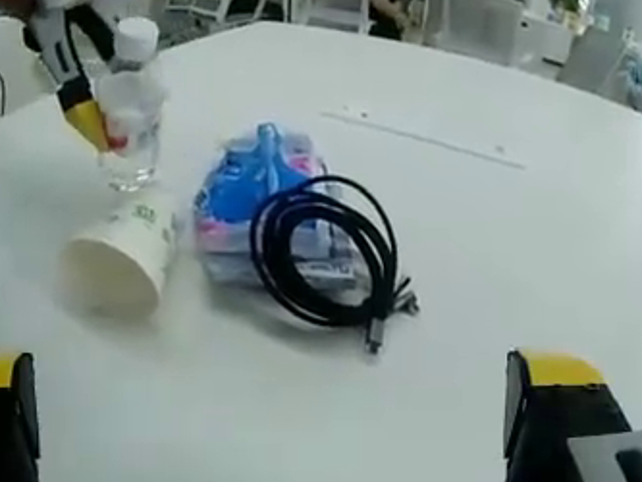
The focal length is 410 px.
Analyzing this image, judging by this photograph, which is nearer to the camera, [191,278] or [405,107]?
[191,278]

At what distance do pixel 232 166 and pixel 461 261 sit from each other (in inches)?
9.07

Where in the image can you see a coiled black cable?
[322,245]

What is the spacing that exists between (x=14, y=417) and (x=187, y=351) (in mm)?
189

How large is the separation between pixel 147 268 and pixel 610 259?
1.395ft

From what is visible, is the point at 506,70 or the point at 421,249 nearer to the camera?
the point at 421,249

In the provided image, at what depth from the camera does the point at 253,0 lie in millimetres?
2634

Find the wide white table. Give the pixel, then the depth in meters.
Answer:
(588,211), 0.415 meters

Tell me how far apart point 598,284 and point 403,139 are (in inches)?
11.94

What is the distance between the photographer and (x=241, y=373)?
23.9 centimetres

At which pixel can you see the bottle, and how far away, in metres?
(130,124), 0.293 metres

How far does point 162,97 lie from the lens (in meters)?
0.305

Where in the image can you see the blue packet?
(245, 187)

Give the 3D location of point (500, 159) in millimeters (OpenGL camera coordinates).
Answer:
(240, 100, -496)

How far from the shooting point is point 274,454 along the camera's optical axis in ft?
0.658

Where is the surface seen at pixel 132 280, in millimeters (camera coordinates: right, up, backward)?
(-118, -28, -238)

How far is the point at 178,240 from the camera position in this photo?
326 millimetres

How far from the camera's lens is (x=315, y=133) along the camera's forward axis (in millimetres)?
503

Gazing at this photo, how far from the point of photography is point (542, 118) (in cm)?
64.0

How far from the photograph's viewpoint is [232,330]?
0.264 m

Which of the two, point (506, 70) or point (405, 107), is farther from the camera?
point (506, 70)

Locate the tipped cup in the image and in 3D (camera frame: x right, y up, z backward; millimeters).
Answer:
[122, 253], at (-119, -10, -225)
